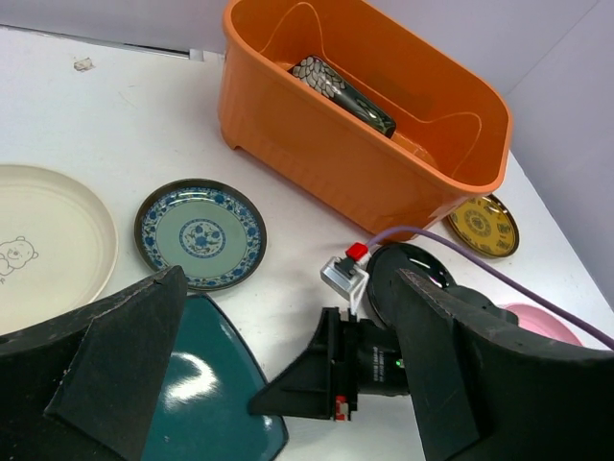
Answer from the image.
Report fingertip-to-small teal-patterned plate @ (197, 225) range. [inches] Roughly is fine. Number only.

13

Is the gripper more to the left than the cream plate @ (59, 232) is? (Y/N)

N

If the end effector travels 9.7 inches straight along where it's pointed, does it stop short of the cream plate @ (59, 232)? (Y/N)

N

